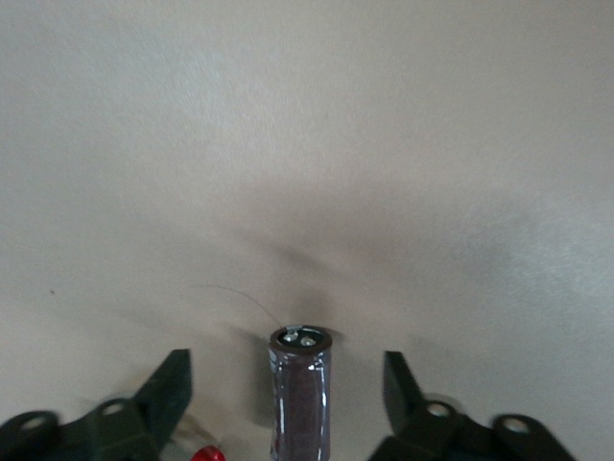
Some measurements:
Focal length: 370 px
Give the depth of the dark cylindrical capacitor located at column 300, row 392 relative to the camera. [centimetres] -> About 16.8 centimetres.
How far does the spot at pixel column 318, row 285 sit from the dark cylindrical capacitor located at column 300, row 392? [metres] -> The distance is about 0.049 metres.
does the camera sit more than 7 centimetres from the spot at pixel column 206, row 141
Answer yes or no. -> Yes.
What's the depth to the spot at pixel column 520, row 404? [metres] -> I'd say 0.188 metres.
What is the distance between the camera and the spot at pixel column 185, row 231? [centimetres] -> About 18.1 centimetres.
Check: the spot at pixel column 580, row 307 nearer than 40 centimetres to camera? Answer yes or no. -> Yes.
